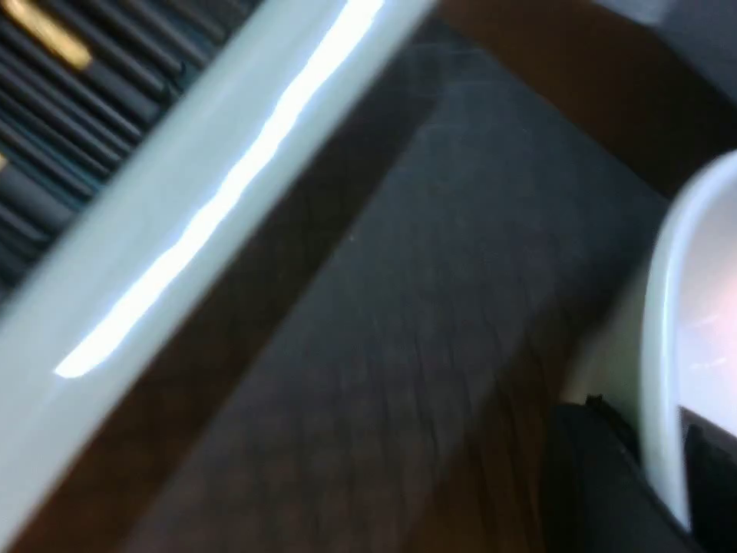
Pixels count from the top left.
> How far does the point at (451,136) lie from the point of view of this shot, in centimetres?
18.1 cm
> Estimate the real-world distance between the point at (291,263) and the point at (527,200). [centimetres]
6.6 cm
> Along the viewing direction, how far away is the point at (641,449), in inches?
4.0 in
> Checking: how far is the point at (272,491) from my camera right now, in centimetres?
15.8 cm
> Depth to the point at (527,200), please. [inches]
7.3 in
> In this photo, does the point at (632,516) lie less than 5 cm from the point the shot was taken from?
no
